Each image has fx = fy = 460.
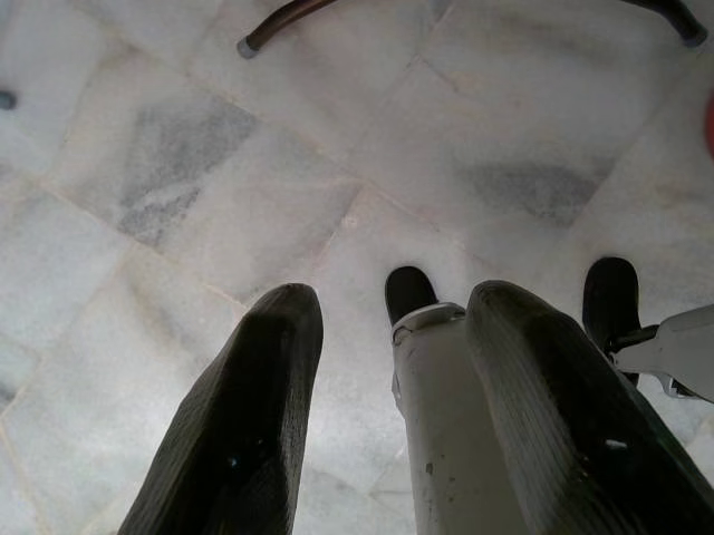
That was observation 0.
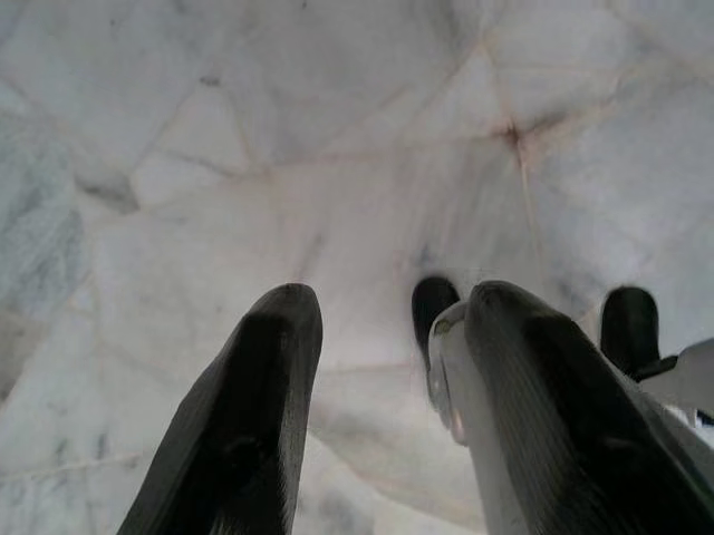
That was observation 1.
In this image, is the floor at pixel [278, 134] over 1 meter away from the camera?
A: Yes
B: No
B
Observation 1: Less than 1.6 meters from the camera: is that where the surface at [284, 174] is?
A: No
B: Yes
B
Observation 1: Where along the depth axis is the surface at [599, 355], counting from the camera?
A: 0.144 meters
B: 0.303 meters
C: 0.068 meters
C
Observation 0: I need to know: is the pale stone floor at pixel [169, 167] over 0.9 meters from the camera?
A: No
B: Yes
A
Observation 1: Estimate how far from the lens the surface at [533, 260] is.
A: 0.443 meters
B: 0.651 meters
B
